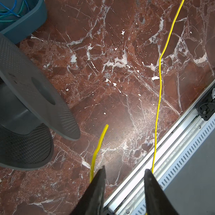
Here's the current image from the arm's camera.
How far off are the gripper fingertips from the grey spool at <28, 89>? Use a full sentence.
The grey spool at <28, 89> is located 14.9 centimeters from the end effector's fingertips.
